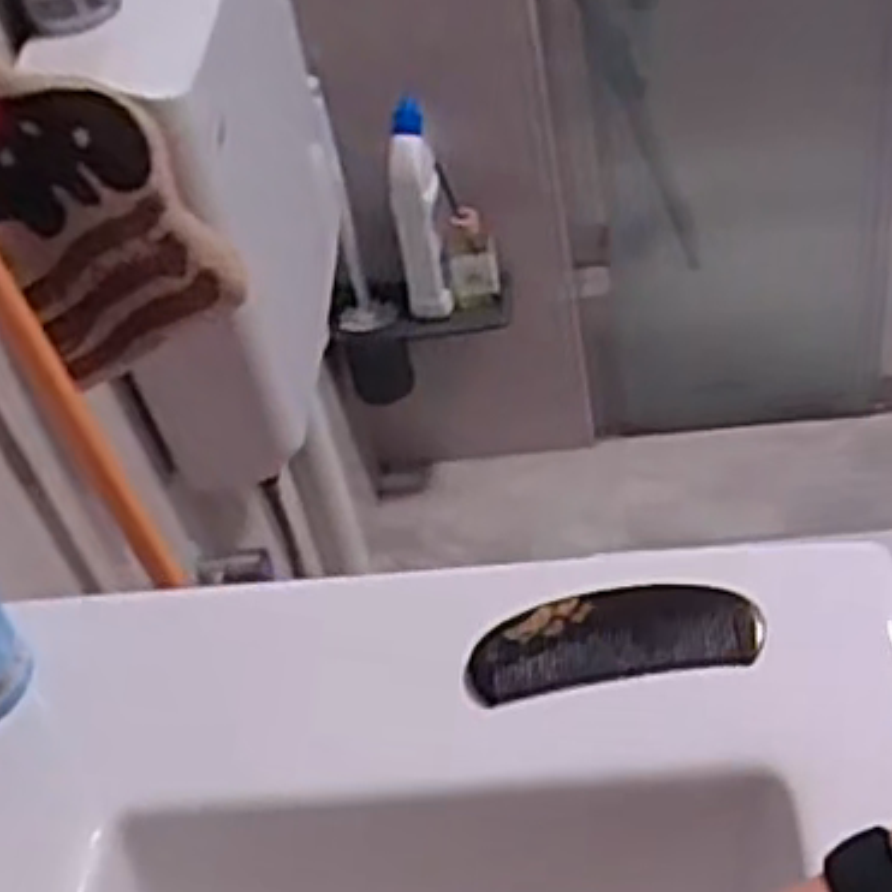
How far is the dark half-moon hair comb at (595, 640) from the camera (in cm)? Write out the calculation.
Opposite edges: (466, 662), (761, 613)
Physical size ≈ 14.8 cm
Apparent size = √((761 − 466)² + (662 − 613)²) = 299 px
Focal length ≈ 1390 px
Depth = focal length × physical size / apparent size = 1390 × 14.8 / 299 = 68.8 cm
